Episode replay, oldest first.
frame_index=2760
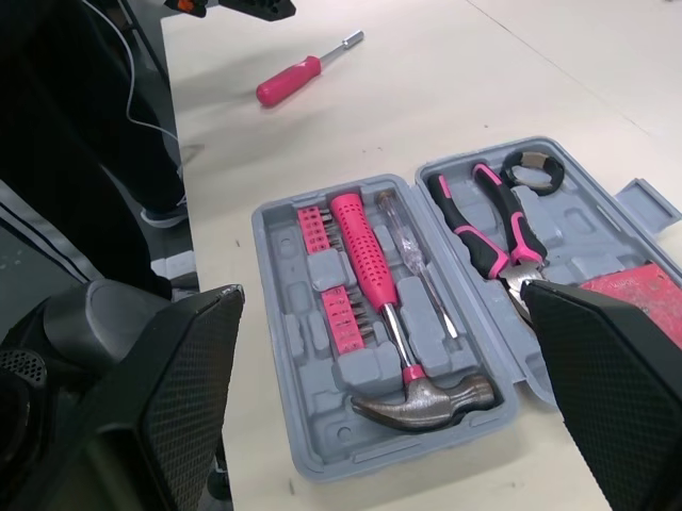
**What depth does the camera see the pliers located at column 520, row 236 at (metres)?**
Looks like 0.277 meters.

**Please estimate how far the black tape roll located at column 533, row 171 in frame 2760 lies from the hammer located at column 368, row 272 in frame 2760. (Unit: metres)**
Around 0.163 meters, point to point.

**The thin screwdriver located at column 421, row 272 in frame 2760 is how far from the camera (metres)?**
It's 0.274 meters away.

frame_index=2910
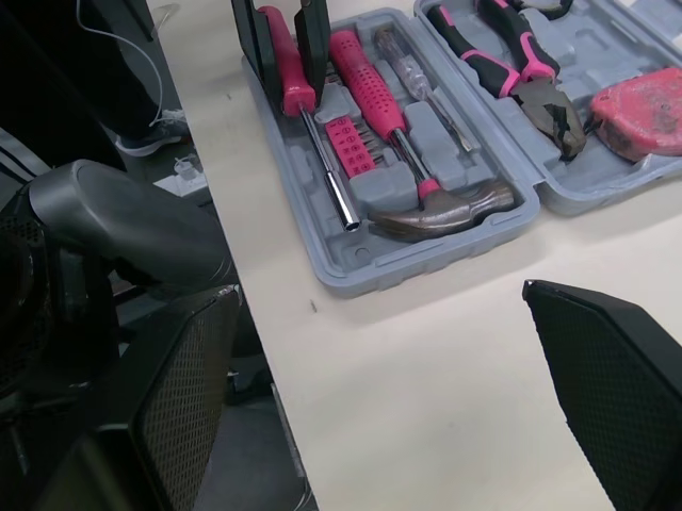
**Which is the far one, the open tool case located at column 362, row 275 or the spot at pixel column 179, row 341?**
The open tool case located at column 362, row 275.

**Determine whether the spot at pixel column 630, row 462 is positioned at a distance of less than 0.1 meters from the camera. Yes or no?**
Yes

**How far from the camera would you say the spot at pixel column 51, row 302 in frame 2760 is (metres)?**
About 0.356 meters from the camera.

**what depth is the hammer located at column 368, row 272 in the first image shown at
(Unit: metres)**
I'd estimate 0.274 meters.

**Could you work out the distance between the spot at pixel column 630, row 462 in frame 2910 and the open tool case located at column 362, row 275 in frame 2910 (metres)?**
About 0.142 meters, straight-line.

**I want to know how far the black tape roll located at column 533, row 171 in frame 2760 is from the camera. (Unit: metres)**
It's roughly 0.327 meters from the lens.

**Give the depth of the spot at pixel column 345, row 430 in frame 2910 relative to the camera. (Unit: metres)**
0.189 meters, roughly.

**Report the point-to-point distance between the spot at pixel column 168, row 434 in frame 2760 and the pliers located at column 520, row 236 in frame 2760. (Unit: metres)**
Somewhere around 0.261 meters.

